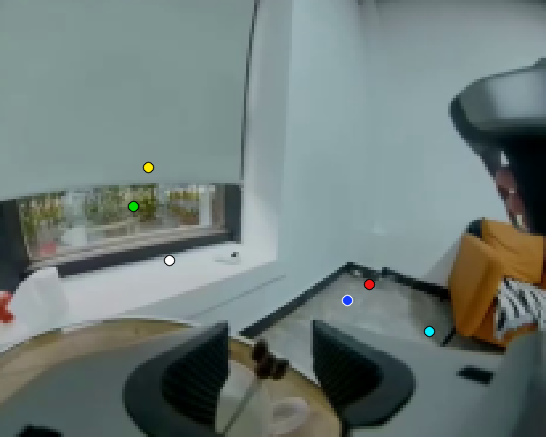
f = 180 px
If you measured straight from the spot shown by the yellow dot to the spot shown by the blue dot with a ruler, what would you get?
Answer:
approx. 123.0 centimeters
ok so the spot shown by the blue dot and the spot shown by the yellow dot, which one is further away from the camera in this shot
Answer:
the spot shown by the blue dot
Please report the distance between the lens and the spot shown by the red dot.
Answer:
approx. 120.7 centimeters
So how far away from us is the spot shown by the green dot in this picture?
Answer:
approx. 67.4 centimeters
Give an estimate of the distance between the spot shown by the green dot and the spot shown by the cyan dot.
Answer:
approx. 165.9 centimeters
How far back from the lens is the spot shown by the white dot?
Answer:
approx. 59.9 centimeters
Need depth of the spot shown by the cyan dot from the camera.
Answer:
approx. 68.4 centimeters
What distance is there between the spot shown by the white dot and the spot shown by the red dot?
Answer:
approx. 133.4 centimeters
